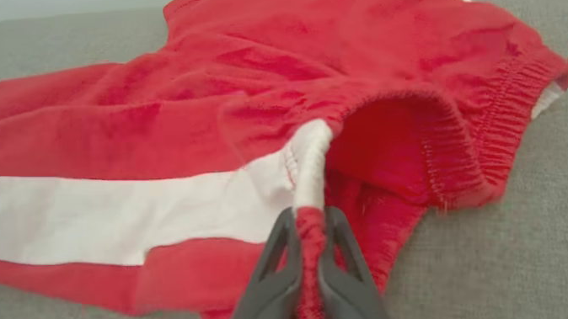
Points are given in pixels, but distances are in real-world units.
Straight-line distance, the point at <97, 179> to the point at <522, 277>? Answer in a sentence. The distance is about 0.166 m.
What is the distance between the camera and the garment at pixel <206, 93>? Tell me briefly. Somewhere near 0.193 m.
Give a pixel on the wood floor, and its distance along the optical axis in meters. This image doesn't seem to have a wood floor in it.
